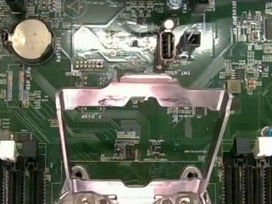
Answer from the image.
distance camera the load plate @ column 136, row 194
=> Maybe 15.5 centimeters.
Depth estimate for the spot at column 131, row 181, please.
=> About 16.2 centimeters.
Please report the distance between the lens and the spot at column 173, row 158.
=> Maybe 16.5 centimeters.
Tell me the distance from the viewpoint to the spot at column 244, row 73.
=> Approximately 17.4 centimeters.
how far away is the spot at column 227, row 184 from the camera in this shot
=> The camera is 16.3 centimeters from the spot at column 227, row 184.
